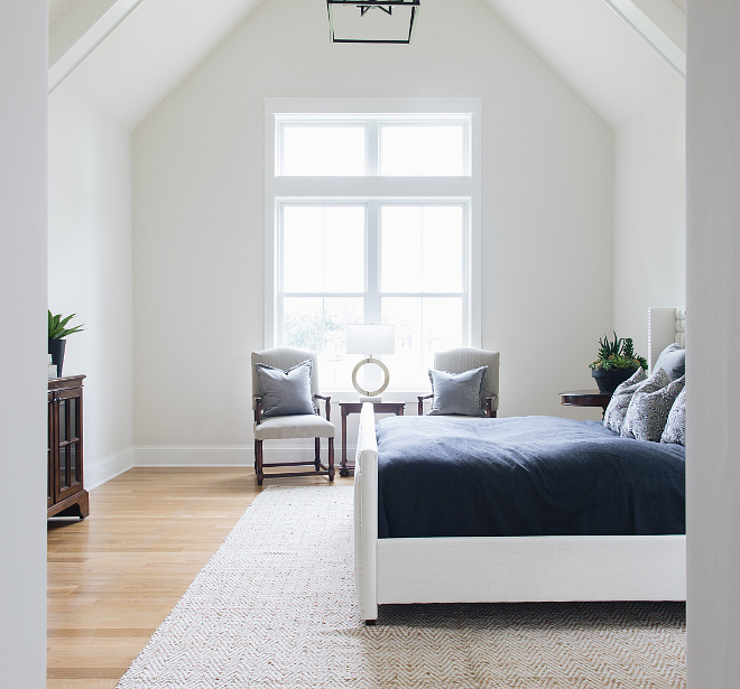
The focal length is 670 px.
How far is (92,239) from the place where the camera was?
5.09 metres

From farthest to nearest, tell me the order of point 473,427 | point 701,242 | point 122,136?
point 122,136 > point 473,427 > point 701,242

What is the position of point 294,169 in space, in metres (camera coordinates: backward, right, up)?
(-5.98, -0.67, 1.56)

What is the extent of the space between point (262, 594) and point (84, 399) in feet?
8.95

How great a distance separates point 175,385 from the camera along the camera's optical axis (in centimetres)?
585

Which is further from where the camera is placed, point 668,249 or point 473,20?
point 473,20

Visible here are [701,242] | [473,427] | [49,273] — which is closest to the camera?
[701,242]

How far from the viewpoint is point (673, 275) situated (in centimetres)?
465

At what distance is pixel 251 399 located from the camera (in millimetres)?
5855

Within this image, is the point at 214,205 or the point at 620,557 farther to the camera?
the point at 214,205

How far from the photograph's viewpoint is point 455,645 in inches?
92.9

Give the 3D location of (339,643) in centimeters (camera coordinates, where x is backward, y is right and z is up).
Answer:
(-237, -11, -106)

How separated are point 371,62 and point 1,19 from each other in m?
5.20

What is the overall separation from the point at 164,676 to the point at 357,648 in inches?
25.3

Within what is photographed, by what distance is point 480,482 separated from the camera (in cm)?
254

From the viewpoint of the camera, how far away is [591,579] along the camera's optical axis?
8.24 feet

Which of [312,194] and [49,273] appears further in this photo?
[312,194]

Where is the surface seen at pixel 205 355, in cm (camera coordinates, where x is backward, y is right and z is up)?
(-584, -143, -10)

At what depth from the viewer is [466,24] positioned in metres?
5.77

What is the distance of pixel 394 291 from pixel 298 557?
309cm

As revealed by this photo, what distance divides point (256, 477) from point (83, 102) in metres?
3.12

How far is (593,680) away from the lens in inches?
82.9

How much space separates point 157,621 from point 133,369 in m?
3.60
